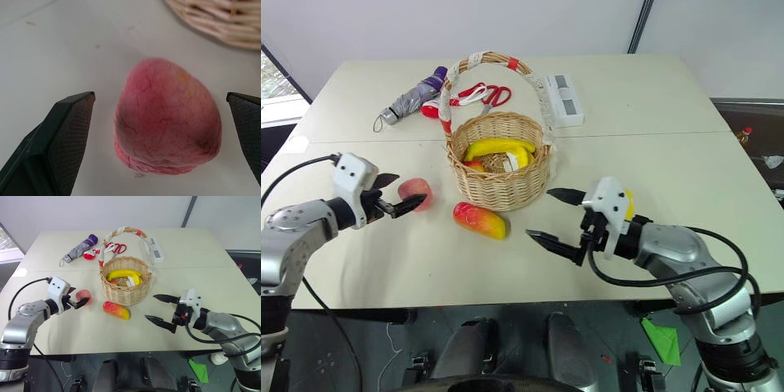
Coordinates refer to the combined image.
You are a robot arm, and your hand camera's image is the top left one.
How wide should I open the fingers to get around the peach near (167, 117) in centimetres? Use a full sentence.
Edge to edge, the peach near (167, 117) spans 5.3 centimetres.

